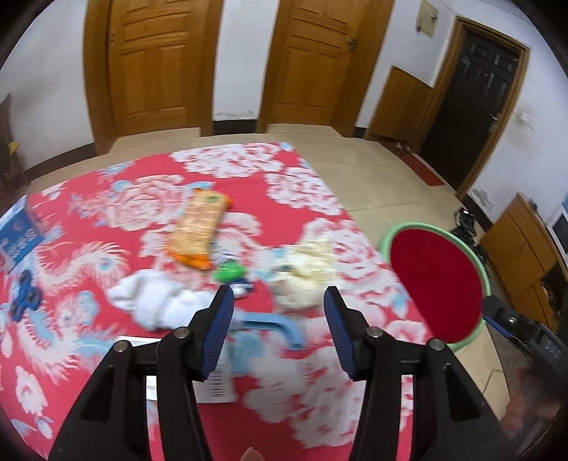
distance from camera to the spot at (152, 134)? A rough figure will do. Answer in a sentence. -> The estimated depth of the spot at (152, 134) from the camera is 145 centimeters.
farther from camera: the spot at (429, 79) or the spot at (191, 210)? Answer in a sentence. -> Of the spot at (429, 79) and the spot at (191, 210), the one sitting further away is the spot at (429, 79).
Estimate how far from the lens the spot at (194, 299) is. A rough figure will do. Answer in a sentence. -> Along the camera's viewing axis, the spot at (194, 299) is 15 centimeters out.
What's the distance to the spot at (372, 157) from the camera position? A rough figure will do. Answer in a sentence. -> The image puts the spot at (372, 157) at a depth of 177 centimeters.
Can you tell me whether the spot at (448, 142) or the spot at (285, 340) is closer to the camera? Answer in a sentence. -> Between the spot at (448, 142) and the spot at (285, 340), the lens is nearest to the spot at (285, 340).
how far between the spot at (448, 142) and the spot at (372, 157)
A rough figure will do. Answer in a sentence. -> The actual distance between the spot at (448, 142) and the spot at (372, 157) is close to 113 centimeters.
Distance between the spot at (429, 79) and the spot at (285, 340) please
A rough figure will do. Answer in a sentence. -> As the crow flies, the spot at (429, 79) to the spot at (285, 340) is 278 centimeters.
How far would I have to move to get from the spot at (194, 299) to the spot at (152, 134) in a straight line? A rough figure will do. Answer in a sentence. -> Measured in 3D, the distance from the spot at (194, 299) to the spot at (152, 134) is 187 centimeters.
